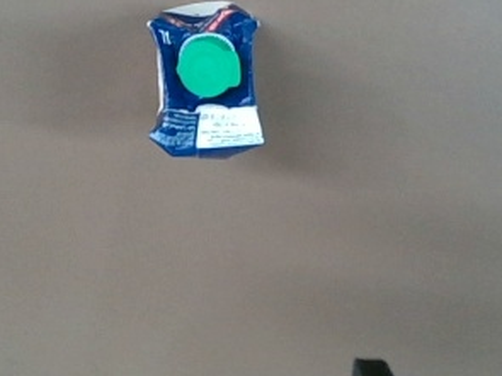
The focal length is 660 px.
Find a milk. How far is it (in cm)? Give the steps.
Position in the image: (210, 80)
Edges: (158, 80), (253, 79)
Apparent span = sqrt((253 - 158)^2 + (80 - 79)^2) = 95 px
True span: about 5.2 cm
Depth = focal length * true span / apparent span = 660 * 5.2 / 95 = 36.1 cm
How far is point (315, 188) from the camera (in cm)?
56.0
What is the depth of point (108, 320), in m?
0.588
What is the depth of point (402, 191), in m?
0.559
